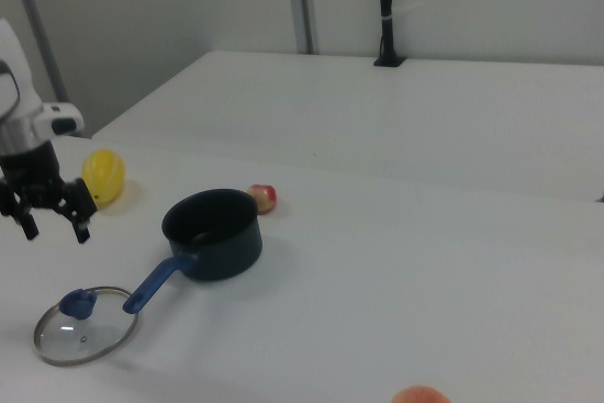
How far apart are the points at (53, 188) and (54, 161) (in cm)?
3.8
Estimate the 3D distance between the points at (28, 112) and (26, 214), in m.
0.196
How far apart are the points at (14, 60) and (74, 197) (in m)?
0.202
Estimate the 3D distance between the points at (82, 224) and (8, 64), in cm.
25.5
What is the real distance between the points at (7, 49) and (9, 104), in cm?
7.7
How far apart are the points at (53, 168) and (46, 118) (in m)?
0.078
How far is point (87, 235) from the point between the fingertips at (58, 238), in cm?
5.6
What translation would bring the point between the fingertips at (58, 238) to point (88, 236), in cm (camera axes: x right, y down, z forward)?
5.2, -0.5, -2.3
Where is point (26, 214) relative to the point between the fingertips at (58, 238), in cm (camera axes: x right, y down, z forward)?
-4.7, -3.7, -0.5
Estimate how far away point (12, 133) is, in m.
0.882
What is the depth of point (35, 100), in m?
0.900
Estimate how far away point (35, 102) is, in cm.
89.9
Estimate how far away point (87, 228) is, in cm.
99.5
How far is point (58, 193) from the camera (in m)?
0.955
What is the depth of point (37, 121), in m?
0.896
